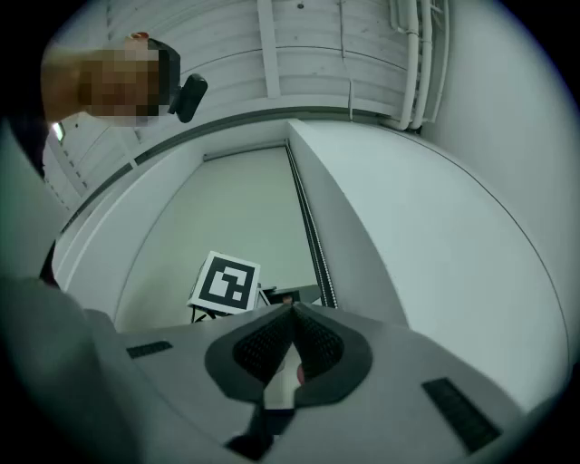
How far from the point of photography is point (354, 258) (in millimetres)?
199

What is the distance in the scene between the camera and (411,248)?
12.9cm

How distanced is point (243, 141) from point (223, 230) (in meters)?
0.956

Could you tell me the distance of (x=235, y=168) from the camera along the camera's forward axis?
0.850 m

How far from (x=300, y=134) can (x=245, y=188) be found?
36.7 centimetres

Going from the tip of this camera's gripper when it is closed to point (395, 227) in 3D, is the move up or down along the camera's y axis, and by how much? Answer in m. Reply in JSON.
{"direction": "up", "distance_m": 0.060}

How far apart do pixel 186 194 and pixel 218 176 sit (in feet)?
0.773

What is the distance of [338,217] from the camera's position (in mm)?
250

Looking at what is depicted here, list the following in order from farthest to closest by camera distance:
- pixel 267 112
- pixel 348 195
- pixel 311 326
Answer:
pixel 267 112 → pixel 348 195 → pixel 311 326

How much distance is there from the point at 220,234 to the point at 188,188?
554 mm

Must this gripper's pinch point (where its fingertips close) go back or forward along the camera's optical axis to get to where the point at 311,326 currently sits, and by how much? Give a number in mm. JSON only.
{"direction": "back", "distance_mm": 25}

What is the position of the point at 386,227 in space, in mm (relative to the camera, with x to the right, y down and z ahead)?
(120, -7, 154)

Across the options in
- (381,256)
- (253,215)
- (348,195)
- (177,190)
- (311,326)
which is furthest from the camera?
(177,190)

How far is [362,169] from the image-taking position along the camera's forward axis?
10.49 inches

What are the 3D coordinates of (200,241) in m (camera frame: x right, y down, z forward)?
(-0.329, 0.032, 0.440)

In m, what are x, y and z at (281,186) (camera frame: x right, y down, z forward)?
(-0.052, -0.227, 0.647)

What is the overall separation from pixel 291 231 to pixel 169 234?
52.3cm

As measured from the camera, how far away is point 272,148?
1085 millimetres

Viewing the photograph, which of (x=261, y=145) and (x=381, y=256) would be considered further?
(x=261, y=145)

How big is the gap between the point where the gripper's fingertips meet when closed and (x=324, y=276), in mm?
269

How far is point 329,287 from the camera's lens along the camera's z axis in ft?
1.073

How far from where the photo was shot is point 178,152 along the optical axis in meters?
0.693

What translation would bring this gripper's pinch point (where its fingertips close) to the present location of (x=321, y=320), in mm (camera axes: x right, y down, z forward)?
(25, 1, -31)

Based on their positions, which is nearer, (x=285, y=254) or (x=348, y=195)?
(x=348, y=195)

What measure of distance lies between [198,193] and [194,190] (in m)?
0.073

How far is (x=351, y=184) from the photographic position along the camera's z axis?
22.3 centimetres

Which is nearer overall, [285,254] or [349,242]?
[349,242]
